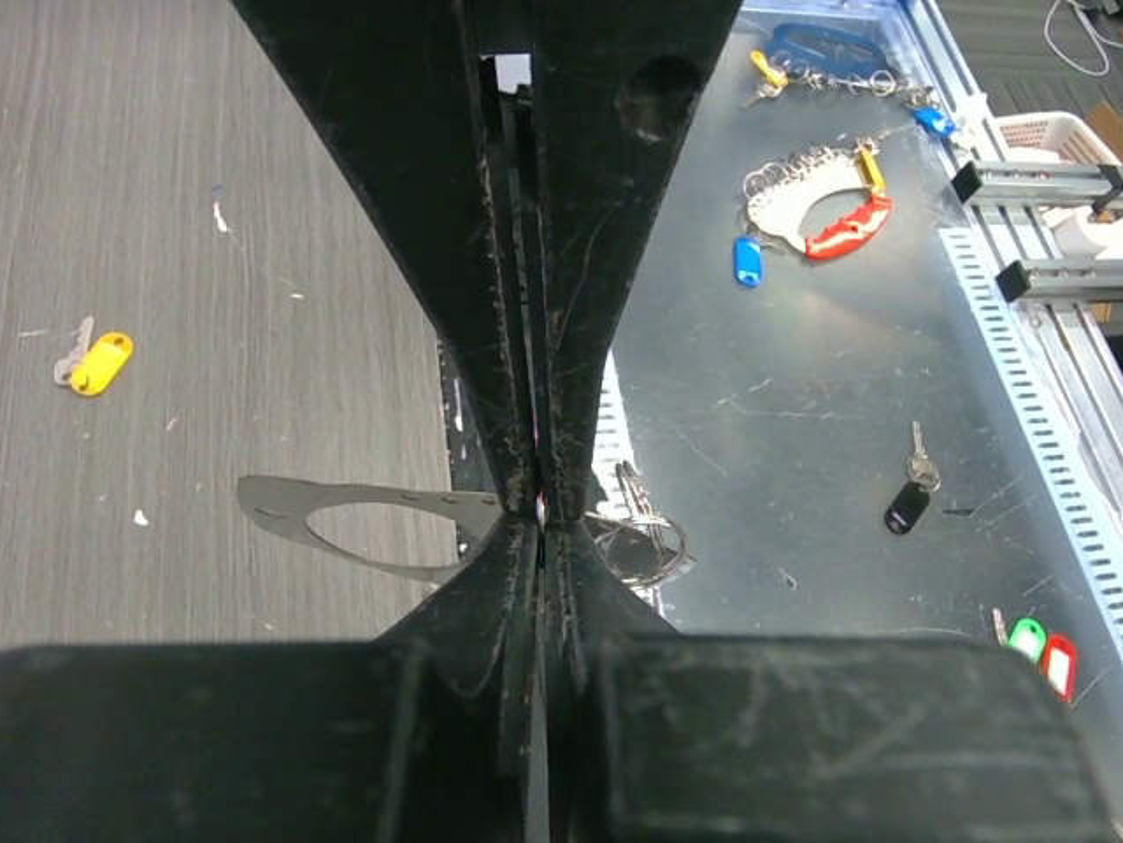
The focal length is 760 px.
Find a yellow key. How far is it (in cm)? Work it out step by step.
Position in the image: (102, 364)
Opposite edges: (79, 392), (125, 335)
Span in the image = √((125 − 79)² + (392 − 335)²) = 73 px
Actual span ≈ 4.7 cm
Depth = focal length × actual span ÷ span in the image = 760 × 4.7 ÷ 73 = 48.9 cm
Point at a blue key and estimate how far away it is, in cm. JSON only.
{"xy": [748, 250], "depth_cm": 63.2}
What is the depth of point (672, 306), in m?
0.600
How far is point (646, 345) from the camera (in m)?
0.580
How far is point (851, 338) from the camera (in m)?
0.621
